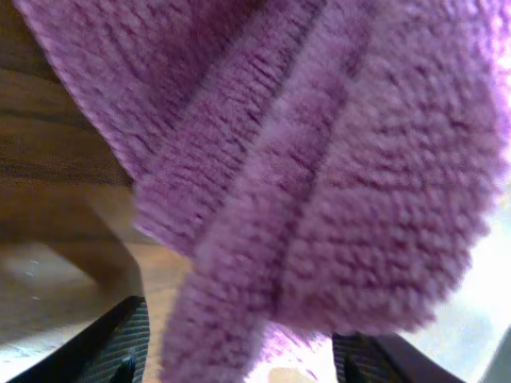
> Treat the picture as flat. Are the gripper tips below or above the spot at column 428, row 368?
above
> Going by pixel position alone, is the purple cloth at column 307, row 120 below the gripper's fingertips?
no
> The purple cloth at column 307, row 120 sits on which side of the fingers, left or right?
right
